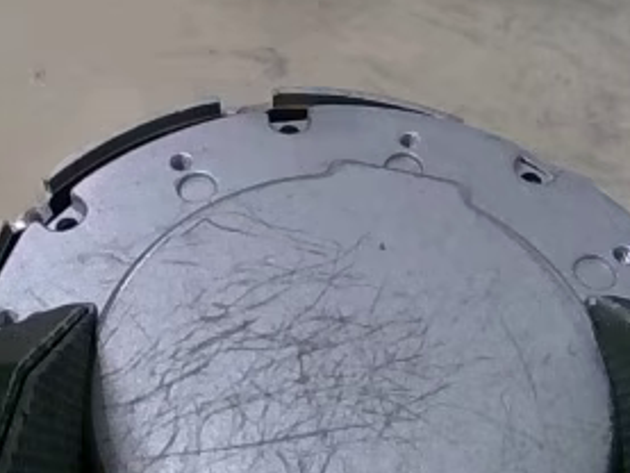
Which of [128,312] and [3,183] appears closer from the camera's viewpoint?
[128,312]

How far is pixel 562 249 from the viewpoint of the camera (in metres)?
0.11

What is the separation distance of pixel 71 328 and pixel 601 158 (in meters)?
0.10

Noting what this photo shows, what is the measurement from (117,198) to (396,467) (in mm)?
48

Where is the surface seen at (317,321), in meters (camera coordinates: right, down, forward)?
(0.000, 0.010, 0.102)

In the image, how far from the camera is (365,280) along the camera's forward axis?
0.346 feet

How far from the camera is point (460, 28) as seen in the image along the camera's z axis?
0.18 metres

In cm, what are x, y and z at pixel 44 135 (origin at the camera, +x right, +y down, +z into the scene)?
(-5.1, -1.9, 16.4)

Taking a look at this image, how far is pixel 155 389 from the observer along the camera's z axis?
96 mm

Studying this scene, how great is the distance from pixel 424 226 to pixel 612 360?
0.03m

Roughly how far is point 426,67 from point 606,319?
8.4cm

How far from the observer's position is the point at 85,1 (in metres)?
0.18

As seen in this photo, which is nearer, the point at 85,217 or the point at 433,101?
the point at 85,217

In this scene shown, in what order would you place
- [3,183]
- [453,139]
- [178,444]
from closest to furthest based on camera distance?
1. [178,444]
2. [453,139]
3. [3,183]

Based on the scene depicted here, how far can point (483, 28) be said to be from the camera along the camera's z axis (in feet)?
0.58

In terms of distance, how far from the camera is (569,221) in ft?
0.38

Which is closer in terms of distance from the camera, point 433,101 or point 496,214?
point 496,214

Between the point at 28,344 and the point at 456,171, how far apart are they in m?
0.06

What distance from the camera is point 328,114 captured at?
124 millimetres

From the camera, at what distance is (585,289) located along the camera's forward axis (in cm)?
11.0

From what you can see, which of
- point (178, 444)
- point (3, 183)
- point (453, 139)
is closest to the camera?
point (178, 444)

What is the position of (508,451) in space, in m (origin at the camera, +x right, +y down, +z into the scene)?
(0.020, 0.022, 0.095)

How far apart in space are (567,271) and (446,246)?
0.01m
